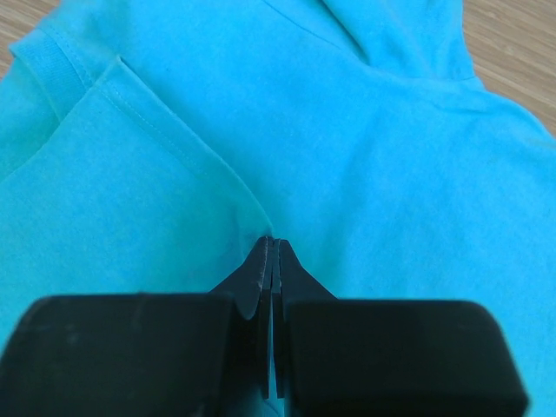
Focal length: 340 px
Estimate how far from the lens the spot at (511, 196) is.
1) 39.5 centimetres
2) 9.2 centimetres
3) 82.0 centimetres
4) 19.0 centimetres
4) 19.0 centimetres

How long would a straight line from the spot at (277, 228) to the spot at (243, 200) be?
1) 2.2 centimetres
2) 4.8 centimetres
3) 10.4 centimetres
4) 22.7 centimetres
1) 2.2 centimetres

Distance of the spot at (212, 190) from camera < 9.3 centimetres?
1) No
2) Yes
1) No

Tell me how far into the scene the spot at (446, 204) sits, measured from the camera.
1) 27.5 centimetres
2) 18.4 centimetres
2) 18.4 centimetres

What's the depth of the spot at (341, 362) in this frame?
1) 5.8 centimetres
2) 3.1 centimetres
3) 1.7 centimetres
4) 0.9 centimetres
2) 3.1 centimetres

